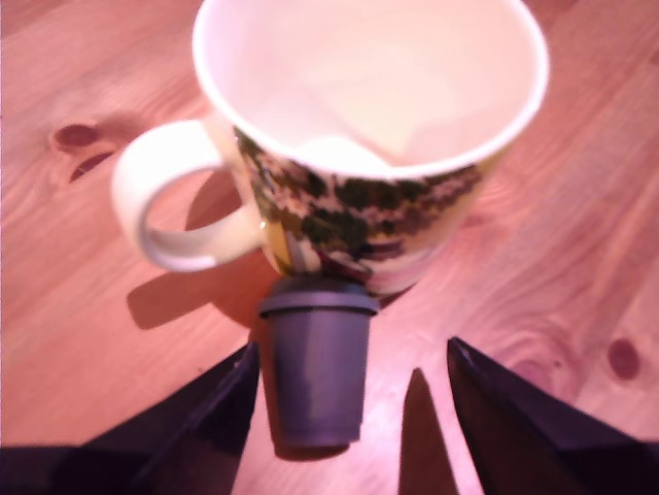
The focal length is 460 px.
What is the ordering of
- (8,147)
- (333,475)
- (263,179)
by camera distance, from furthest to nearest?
(8,147)
(333,475)
(263,179)

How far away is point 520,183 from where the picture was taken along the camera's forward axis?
7.46 inches

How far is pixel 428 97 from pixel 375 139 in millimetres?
33

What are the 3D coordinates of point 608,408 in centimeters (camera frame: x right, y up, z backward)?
(8.7, -5.0, -14.8)

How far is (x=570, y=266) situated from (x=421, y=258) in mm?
73

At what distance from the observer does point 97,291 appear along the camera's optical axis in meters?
0.159

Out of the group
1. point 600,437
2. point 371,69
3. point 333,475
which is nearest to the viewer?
point 600,437

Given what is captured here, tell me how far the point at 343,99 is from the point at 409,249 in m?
0.074

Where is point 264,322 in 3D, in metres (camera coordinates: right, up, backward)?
(-0.023, -0.024, -0.156)

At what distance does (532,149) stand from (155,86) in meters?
0.166

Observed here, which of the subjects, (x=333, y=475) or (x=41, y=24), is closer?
(x=333, y=475)

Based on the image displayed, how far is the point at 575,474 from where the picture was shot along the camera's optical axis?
6.7cm

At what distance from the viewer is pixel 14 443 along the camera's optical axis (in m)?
0.135

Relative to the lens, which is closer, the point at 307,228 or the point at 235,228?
the point at 307,228

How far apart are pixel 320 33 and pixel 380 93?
3.1cm

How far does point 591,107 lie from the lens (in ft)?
0.695

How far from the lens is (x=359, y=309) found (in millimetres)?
130

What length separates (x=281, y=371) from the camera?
128mm

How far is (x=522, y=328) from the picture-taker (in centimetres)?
16.0

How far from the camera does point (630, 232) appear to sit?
0.592 ft

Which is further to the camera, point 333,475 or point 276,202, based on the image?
point 333,475

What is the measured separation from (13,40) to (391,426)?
0.780 feet

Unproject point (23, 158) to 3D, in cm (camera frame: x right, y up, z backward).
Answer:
(-12.2, 3.7, -18.4)
